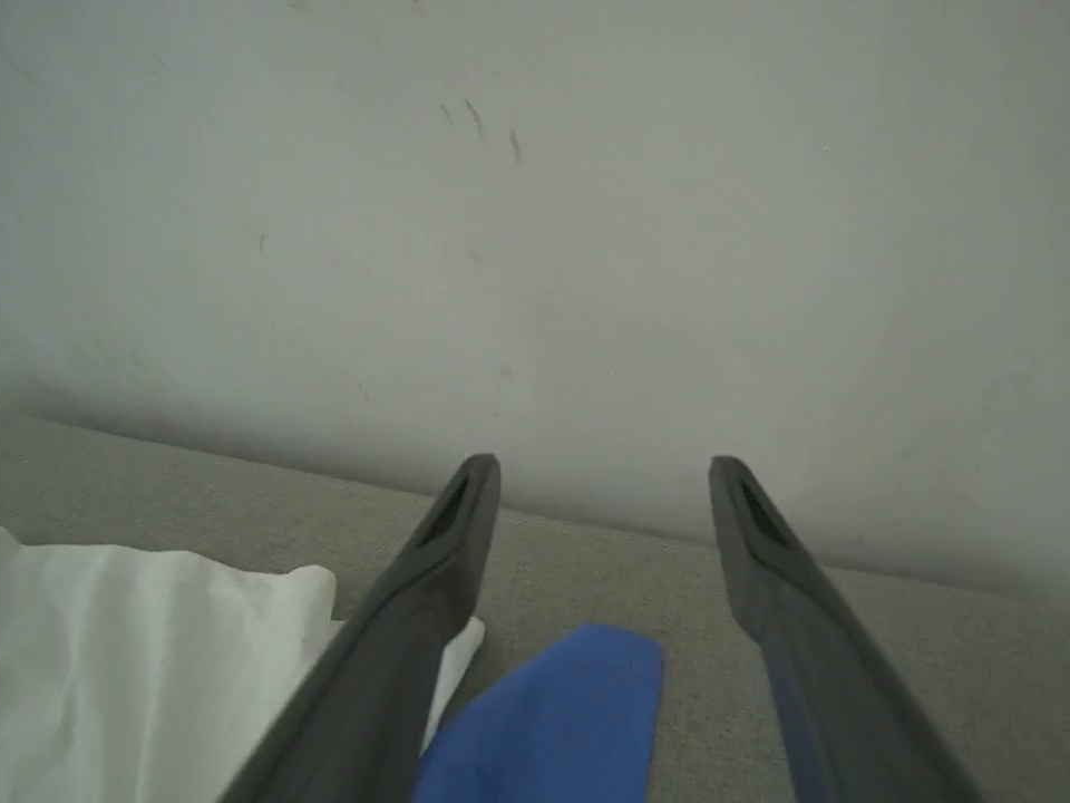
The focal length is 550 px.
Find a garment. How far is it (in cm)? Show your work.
Position in the image: (545, 743)
Edge pixels: (458, 713), (654, 713)
Size in pixels = 654 - 458 = 196 px
True size: about 8.6 cm
Depth = focal length * true size / size in pixels = 550 * 8.6 / 196 = 24.1 cm
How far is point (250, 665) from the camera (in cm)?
25.2
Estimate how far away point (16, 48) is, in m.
0.253
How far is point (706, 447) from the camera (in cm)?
36.3
